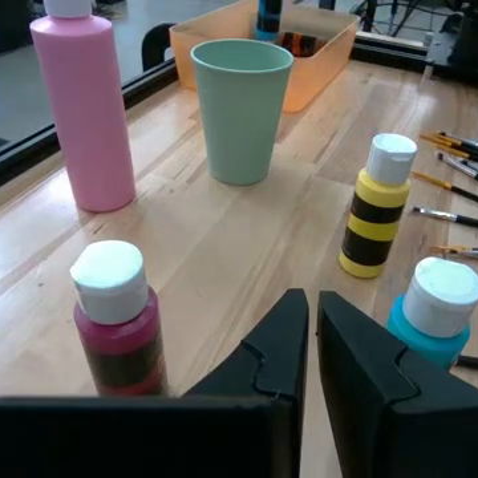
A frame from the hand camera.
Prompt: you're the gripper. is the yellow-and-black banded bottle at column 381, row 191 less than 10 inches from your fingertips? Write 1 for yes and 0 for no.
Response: 1

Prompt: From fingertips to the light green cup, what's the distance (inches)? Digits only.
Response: 11

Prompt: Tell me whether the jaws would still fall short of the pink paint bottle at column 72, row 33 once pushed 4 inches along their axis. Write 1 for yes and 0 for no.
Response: 1

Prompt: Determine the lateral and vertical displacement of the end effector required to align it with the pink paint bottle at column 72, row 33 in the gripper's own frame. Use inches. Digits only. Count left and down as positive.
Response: (5, -3)

